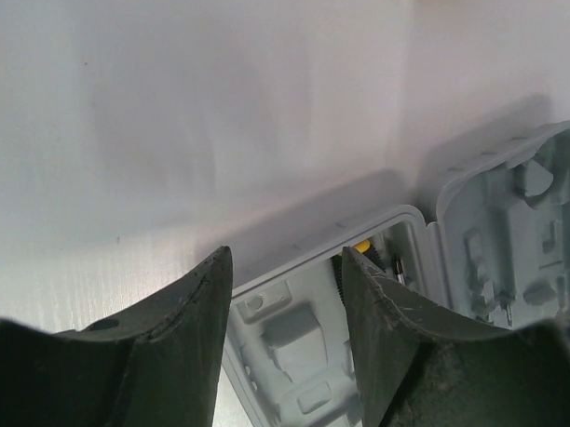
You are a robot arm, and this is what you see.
depth at point x=556, y=308 ... 25.9 cm
depth reading for point x=337, y=420 ... 21.8 cm
farther item, point x=392, y=68 vs point x=44, y=100 ... point x=392, y=68
